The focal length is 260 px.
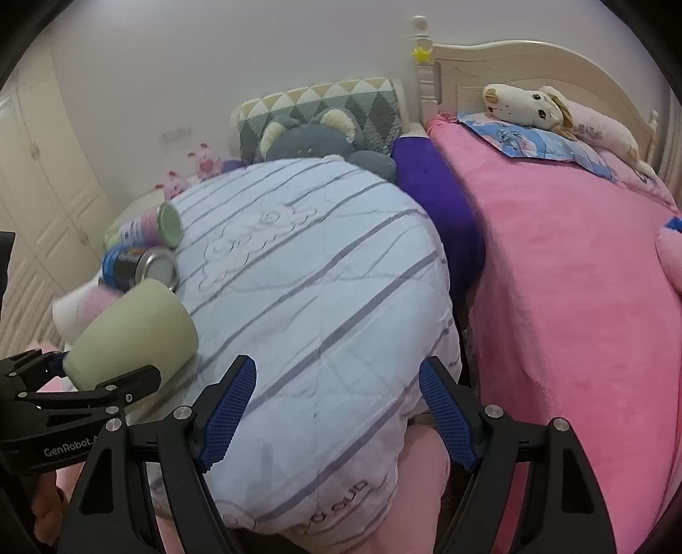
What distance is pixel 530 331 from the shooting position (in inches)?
12.91

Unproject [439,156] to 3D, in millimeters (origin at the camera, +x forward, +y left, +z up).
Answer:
(679, -313, 413)

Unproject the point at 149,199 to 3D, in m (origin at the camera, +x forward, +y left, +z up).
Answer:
(1.257, 1.157, 0.577)

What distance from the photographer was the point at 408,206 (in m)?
0.286

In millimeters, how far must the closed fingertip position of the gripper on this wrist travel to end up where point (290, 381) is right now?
56

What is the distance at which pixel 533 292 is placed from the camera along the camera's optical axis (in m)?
0.353

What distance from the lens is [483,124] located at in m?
0.706

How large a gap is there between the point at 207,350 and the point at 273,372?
2.68 inches

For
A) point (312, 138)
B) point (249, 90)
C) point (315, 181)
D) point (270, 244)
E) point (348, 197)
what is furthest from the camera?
point (249, 90)

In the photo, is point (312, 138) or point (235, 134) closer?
point (312, 138)

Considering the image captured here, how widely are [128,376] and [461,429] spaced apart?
0.542 feet

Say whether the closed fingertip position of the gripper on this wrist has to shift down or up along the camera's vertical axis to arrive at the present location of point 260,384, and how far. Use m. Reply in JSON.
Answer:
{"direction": "down", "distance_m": 0.028}

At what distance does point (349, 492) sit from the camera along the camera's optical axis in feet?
0.458

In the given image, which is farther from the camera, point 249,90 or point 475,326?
point 249,90

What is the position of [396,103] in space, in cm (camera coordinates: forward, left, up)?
(77.5, -22.2, 70.2)

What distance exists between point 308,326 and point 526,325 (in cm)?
35.6

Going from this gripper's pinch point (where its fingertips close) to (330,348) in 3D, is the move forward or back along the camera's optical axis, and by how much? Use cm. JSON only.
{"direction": "forward", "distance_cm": 5.1}

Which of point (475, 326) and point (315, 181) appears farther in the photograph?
point (475, 326)

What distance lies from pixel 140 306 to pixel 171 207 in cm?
23.3

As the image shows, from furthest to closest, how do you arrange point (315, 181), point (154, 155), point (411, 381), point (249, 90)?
point (154, 155)
point (249, 90)
point (315, 181)
point (411, 381)

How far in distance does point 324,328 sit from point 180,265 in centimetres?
21.7

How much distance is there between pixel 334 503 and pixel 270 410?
80mm

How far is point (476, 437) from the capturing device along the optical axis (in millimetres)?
63

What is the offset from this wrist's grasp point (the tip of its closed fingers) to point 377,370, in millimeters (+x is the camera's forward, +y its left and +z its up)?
(38, -26, -15)

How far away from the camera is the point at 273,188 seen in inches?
14.25

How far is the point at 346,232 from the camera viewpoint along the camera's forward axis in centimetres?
25.9

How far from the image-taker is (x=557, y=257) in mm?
373
